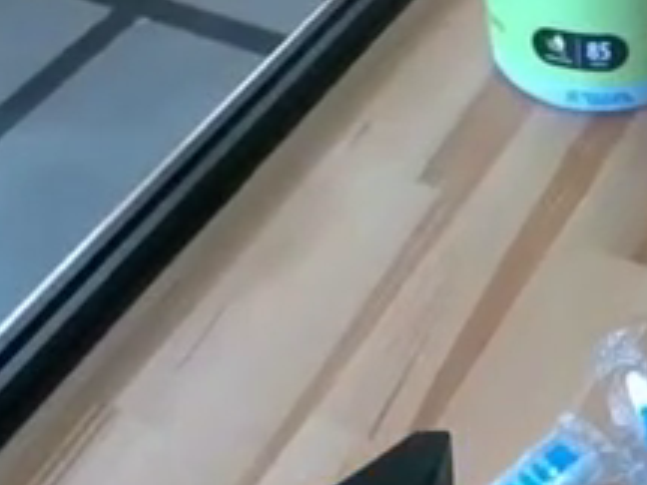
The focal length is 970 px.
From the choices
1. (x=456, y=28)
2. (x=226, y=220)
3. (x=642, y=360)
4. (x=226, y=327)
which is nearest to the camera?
(x=642, y=360)

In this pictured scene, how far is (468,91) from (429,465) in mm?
382

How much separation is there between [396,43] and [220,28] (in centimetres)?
162.1

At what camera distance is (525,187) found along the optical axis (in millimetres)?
410

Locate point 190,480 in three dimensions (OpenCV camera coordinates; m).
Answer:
(-0.045, 0.084, 0.354)

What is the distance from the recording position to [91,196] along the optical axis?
5.960 feet

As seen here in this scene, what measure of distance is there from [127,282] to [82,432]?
65 mm

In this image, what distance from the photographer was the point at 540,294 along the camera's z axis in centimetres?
37.0

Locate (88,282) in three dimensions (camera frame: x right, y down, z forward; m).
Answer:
(-0.088, 0.017, 0.406)

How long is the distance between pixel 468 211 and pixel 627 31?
100 millimetres

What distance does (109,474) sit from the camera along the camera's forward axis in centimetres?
36.5

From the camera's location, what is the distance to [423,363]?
36.2 cm

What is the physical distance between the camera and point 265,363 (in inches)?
15.01

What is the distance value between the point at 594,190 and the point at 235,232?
153 millimetres

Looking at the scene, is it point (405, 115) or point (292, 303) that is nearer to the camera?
point (292, 303)

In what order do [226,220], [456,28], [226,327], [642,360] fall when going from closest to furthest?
[642,360] < [226,327] < [226,220] < [456,28]

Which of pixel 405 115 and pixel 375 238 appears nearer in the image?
pixel 375 238

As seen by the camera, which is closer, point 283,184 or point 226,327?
point 226,327

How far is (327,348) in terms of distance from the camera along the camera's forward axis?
0.378 meters

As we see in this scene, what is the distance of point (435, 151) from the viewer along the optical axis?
0.437 m

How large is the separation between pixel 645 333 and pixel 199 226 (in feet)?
0.641

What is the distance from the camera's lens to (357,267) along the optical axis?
15.84 inches

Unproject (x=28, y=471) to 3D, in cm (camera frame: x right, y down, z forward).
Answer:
(-10.3, 8.3, 37.4)
